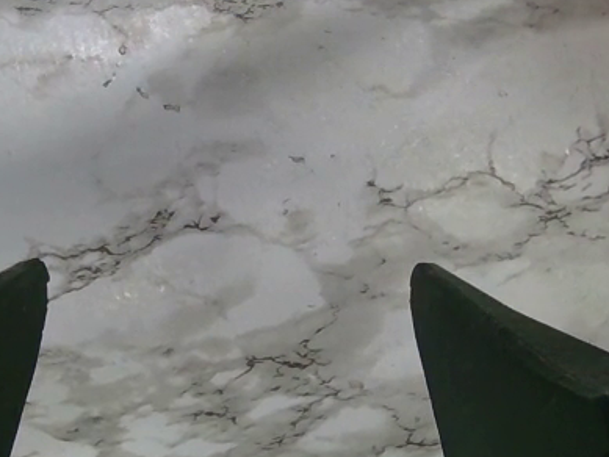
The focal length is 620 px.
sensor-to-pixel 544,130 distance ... 0.267 m
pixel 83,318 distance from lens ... 0.249 m
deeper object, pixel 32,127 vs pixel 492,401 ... pixel 32,127
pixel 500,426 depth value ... 0.101 m
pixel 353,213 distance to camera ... 0.260 m
